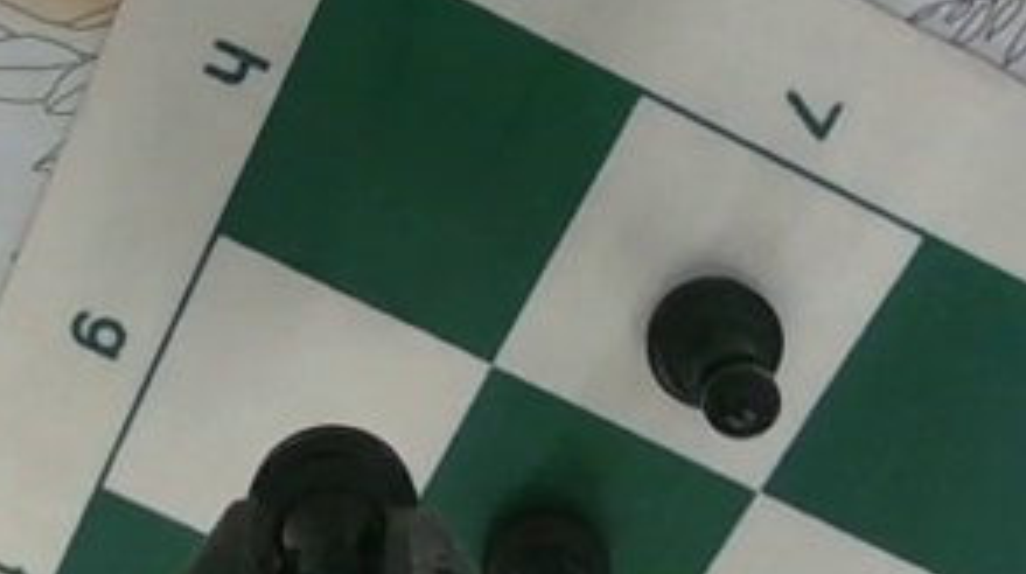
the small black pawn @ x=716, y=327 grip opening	1.5cm
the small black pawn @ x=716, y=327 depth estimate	17.3cm
